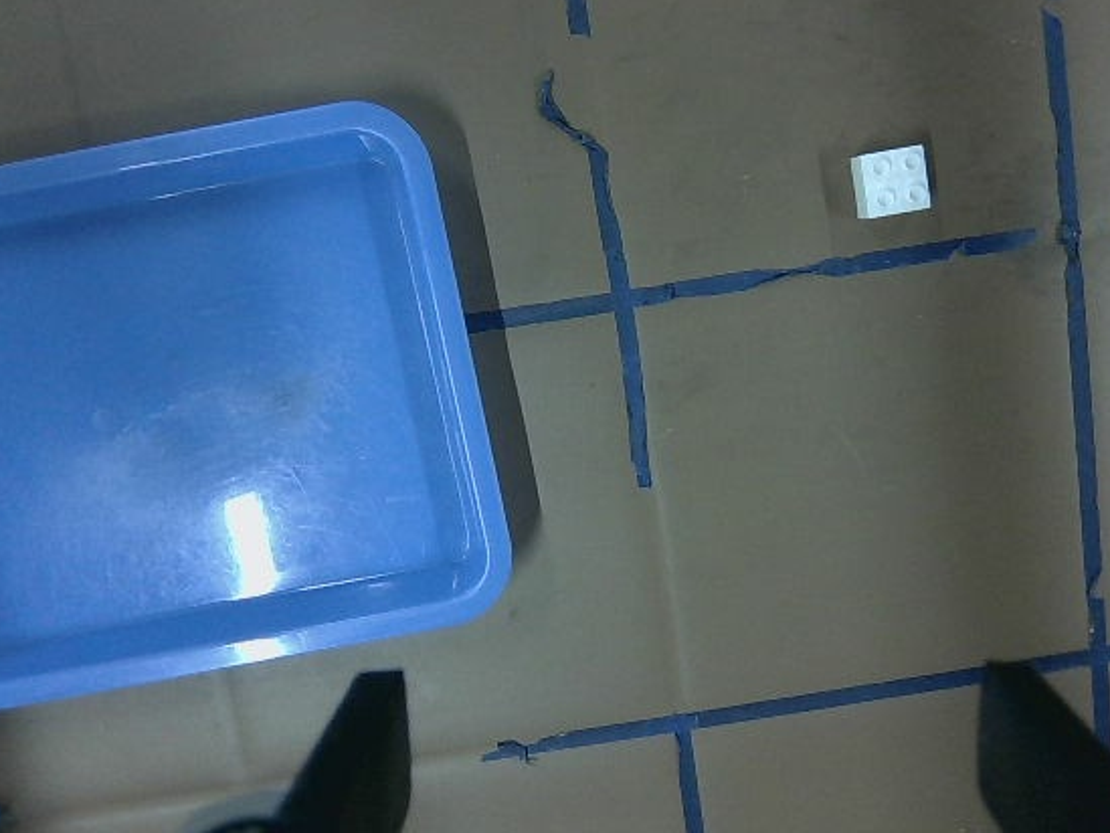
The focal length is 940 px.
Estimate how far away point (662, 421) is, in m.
0.499
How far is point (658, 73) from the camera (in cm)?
47.2
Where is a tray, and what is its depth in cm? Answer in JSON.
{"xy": [490, 532], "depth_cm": 47.3}
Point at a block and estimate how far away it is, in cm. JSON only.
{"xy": [892, 178], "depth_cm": 46.4}
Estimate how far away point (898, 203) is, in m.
0.466
